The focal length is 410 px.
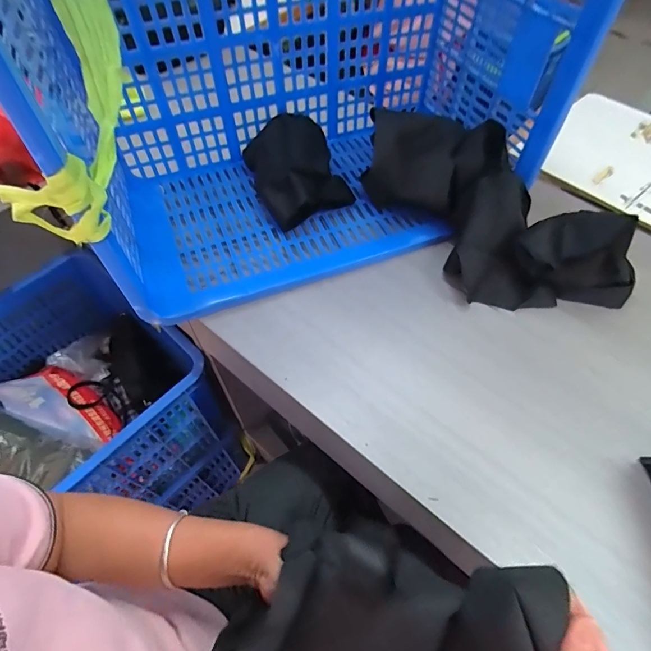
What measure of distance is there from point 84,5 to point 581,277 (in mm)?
684

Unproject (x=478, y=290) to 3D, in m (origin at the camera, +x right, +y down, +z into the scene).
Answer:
(0.216, -0.049, 0.572)

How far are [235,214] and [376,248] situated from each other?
0.242 m

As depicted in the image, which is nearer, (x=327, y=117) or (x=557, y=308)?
(x=557, y=308)

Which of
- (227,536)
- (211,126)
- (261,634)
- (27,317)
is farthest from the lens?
(27,317)

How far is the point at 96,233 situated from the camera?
40.7cm

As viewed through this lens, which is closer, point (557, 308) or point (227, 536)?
point (227, 536)

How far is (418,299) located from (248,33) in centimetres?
46.3

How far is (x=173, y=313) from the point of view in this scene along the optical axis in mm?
549

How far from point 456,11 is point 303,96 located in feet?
0.875

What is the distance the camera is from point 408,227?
0.640m

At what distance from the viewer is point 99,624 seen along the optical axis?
27.2 cm

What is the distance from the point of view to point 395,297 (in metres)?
0.579

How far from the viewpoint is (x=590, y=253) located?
0.507 meters

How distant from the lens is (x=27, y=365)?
85.4cm

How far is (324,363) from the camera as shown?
1.762ft

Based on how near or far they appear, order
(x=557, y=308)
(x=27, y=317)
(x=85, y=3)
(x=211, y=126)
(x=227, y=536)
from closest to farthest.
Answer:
1. (x=227, y=536)
2. (x=85, y=3)
3. (x=557, y=308)
4. (x=211, y=126)
5. (x=27, y=317)

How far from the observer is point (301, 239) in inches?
24.81

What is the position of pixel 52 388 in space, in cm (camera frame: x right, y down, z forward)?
(-55.8, 12.8, 83.0)

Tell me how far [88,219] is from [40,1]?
32.0cm

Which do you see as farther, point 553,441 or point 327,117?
point 327,117

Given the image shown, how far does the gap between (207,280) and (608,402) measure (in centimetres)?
56.0

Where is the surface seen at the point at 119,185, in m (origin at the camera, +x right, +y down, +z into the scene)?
(-0.305, -0.207, 0.600)
